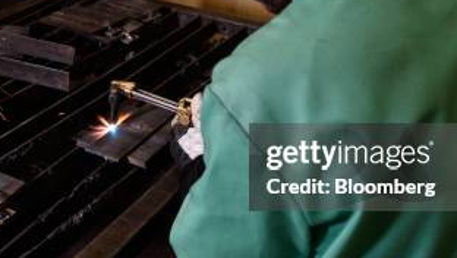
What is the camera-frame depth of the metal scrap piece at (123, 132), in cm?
145.7
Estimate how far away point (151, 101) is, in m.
1.521
